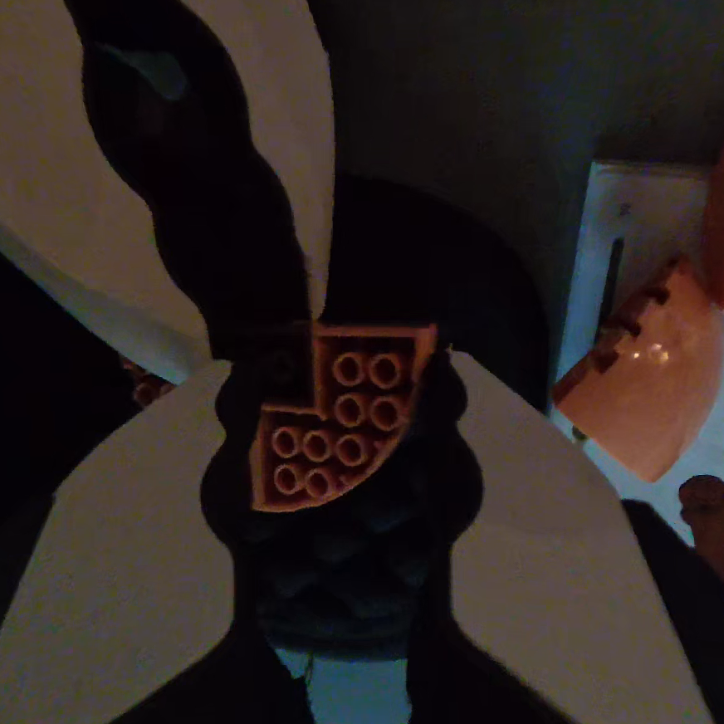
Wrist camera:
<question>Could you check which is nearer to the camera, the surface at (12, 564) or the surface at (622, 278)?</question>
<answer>The surface at (12, 564).</answer>
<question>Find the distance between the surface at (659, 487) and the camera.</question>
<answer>163 millimeters.</answer>
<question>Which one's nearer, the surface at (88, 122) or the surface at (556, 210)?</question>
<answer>The surface at (88, 122).</answer>
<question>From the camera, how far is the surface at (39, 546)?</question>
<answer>80 millimeters.</answer>
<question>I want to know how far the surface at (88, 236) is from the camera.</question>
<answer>115 millimeters.</answer>
